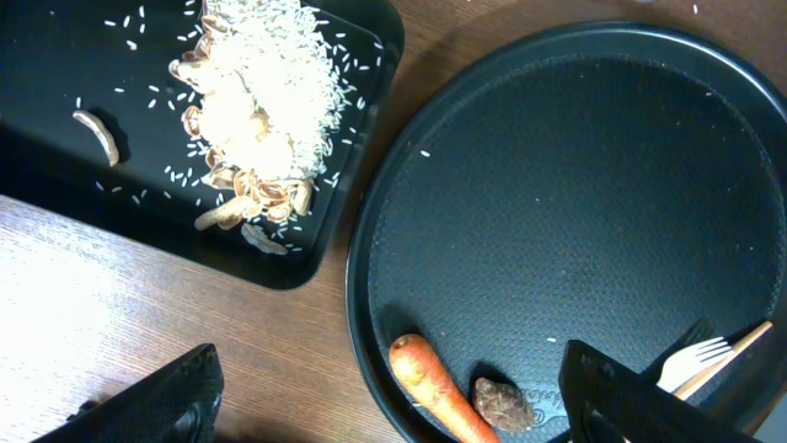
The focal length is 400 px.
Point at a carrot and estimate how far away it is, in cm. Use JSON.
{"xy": [422, 374], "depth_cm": 27.5}
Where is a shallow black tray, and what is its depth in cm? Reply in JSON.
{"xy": [69, 60], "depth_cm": 25.5}
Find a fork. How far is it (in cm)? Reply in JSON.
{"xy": [703, 355], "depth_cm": 32.2}
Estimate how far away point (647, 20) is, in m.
0.279
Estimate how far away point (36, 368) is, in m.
0.290
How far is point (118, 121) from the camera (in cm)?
26.3
